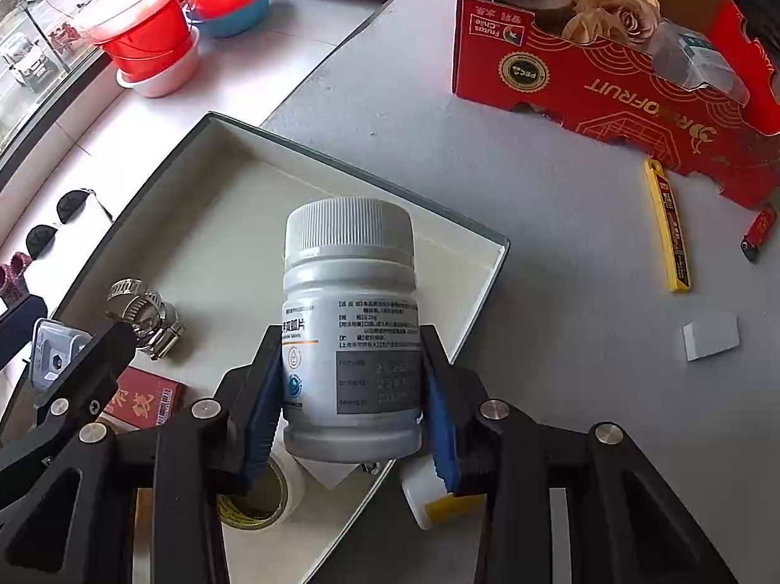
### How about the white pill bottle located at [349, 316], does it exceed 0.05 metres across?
no

